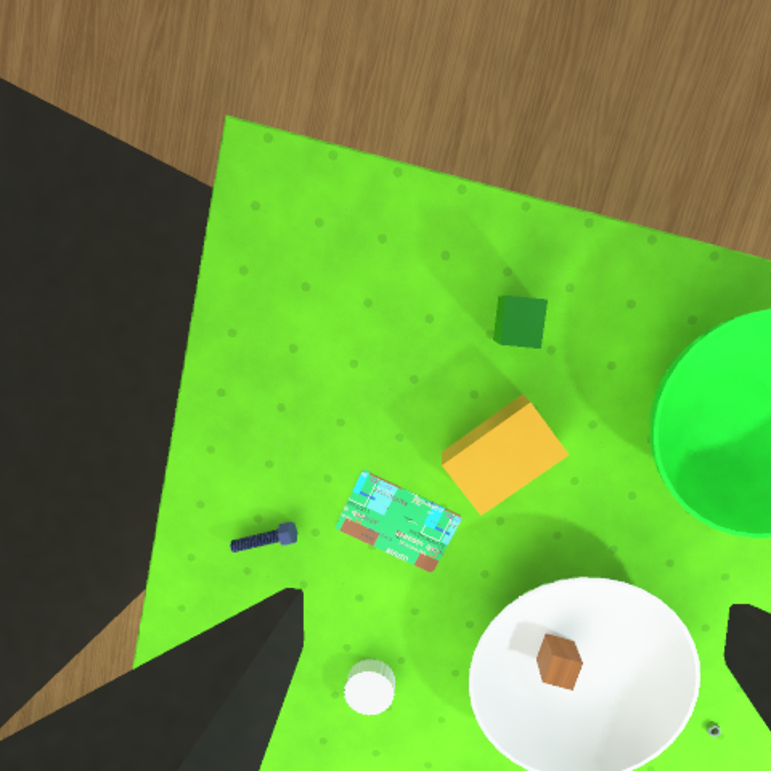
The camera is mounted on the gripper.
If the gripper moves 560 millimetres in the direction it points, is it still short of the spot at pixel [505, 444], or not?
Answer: No
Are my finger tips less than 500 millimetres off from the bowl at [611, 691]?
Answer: Yes
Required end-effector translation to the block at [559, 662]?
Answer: About 73 millimetres to the right, 196 millimetres down and 238 millimetres forward.
